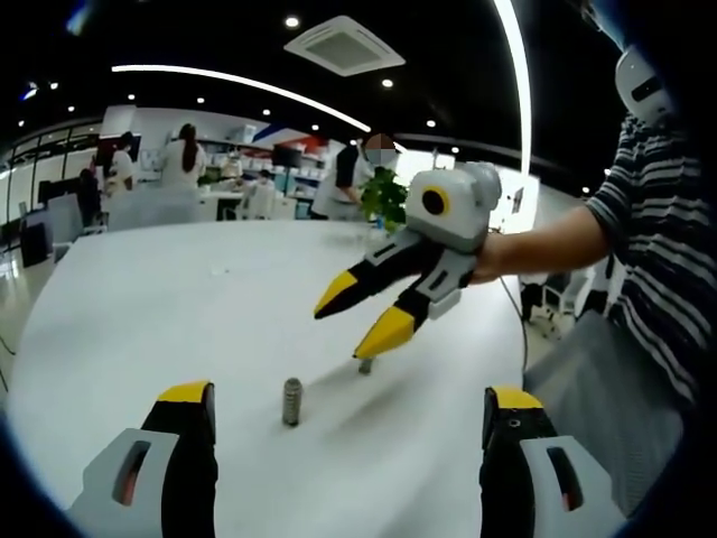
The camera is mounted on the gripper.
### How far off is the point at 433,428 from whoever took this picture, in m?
0.20 meters

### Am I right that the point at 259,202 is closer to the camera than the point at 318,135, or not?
yes

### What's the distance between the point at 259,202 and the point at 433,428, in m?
2.97 meters

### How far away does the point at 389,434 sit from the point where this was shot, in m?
0.19 meters

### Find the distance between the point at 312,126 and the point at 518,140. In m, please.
4.66 meters

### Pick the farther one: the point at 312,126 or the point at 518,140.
the point at 312,126

